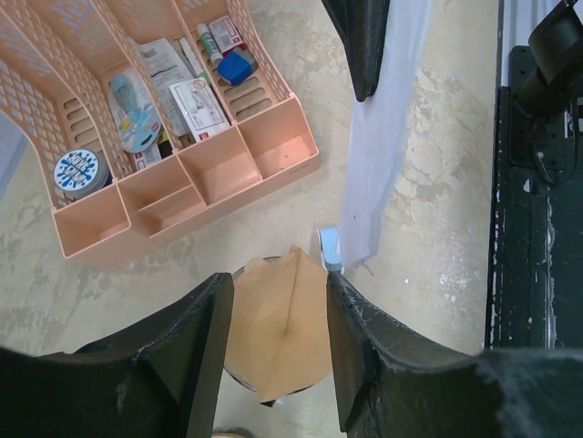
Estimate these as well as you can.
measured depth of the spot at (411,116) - 0.517 m
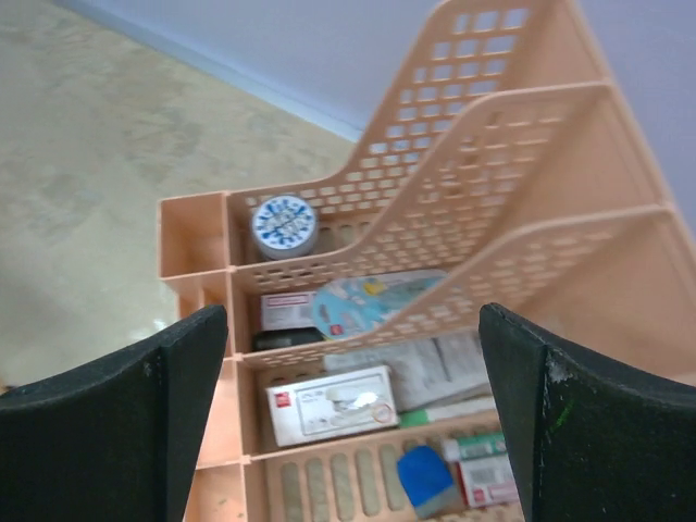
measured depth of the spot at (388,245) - 0.401 m
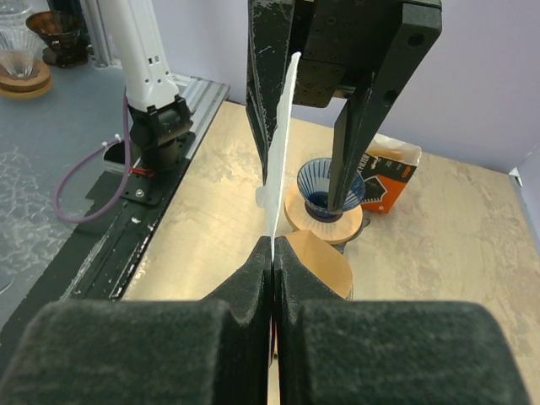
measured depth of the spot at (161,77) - 0.471 m
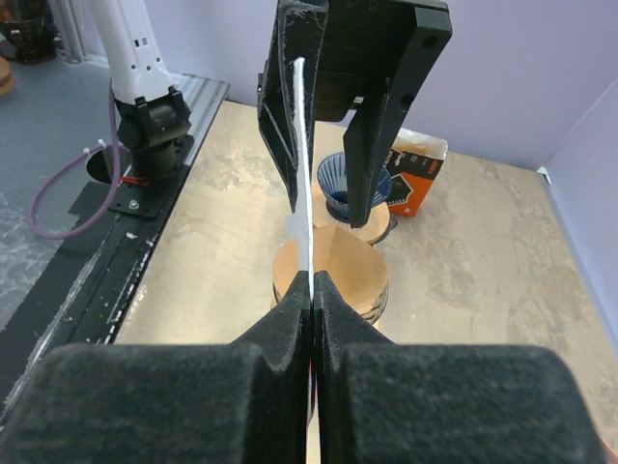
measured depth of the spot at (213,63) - 0.780 m
